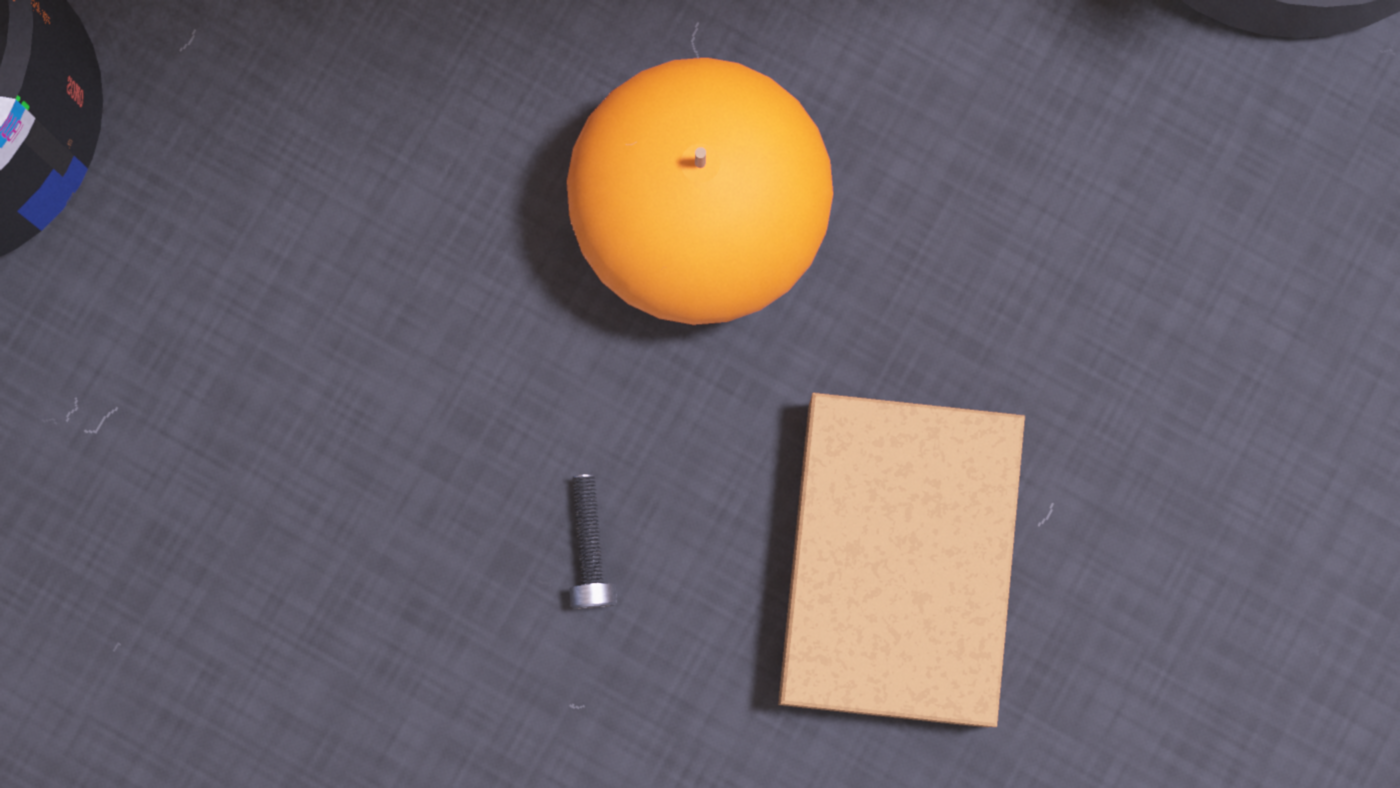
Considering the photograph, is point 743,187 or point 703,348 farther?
point 703,348

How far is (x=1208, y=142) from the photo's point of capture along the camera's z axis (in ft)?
2.090

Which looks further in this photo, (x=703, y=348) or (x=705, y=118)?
(x=703, y=348)

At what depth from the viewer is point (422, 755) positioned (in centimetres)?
61.4

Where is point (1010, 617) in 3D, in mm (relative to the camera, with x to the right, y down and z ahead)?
(77, 56, 620)

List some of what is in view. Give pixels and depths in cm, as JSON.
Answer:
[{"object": "bolt", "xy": [589, 550], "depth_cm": 61.4}]

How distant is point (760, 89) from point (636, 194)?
4.0cm

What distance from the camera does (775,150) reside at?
0.580 m

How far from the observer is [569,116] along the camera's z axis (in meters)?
0.637

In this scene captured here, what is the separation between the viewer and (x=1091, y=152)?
0.637 metres

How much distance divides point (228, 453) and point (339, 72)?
10.1 centimetres

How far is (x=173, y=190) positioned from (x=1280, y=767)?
312 mm

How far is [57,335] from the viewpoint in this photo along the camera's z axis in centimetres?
62.9

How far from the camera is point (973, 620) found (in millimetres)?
600

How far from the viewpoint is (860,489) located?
0.604m

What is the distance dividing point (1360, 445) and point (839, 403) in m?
0.134

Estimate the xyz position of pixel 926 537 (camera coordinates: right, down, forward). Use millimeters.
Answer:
(55, 35, 602)
